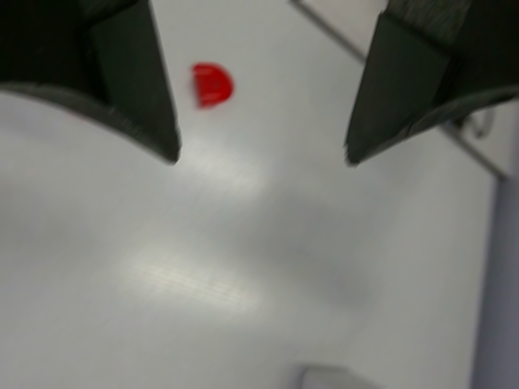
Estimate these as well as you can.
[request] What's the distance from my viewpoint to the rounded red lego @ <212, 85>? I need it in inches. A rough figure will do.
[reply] 14 inches
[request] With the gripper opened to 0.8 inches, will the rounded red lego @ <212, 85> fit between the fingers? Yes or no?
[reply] no
